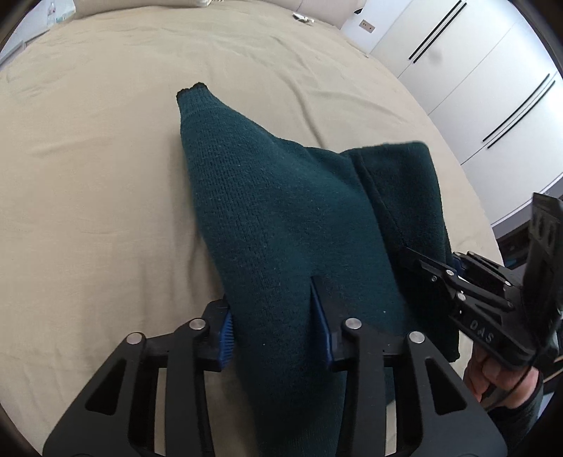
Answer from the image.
Operator: Need depth of the beige bed sheet at (105, 158) from the camera.
Robot: Roughly 0.159 meters.
